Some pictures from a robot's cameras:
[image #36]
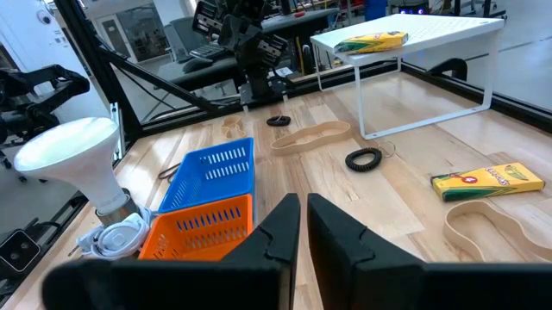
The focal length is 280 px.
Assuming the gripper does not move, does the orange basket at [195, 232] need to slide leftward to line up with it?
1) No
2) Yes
1)
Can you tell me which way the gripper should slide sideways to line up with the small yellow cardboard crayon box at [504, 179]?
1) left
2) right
2)
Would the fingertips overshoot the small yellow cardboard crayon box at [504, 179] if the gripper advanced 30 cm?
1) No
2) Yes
2)
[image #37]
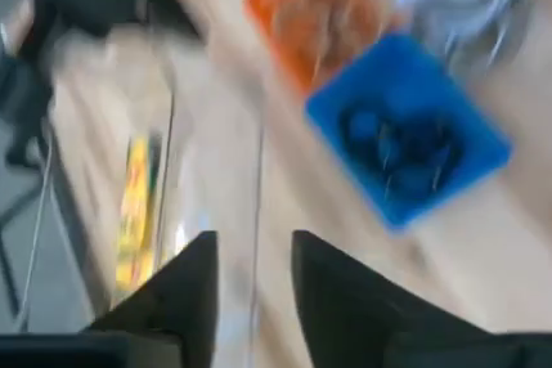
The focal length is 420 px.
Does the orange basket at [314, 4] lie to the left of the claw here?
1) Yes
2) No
2)
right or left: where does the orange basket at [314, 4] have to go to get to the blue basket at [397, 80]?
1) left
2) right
2)
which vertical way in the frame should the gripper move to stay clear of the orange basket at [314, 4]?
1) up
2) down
2)
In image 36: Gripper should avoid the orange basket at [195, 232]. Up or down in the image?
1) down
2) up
2)
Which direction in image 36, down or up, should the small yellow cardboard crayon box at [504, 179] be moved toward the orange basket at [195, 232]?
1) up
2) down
2)
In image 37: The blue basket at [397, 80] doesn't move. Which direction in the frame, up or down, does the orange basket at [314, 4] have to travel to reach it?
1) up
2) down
2)
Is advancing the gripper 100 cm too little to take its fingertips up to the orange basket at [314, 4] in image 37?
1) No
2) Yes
1)
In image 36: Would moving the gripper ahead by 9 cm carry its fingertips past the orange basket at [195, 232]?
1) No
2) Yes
1)
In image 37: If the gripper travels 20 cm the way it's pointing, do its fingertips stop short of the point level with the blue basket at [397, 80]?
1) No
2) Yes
2)
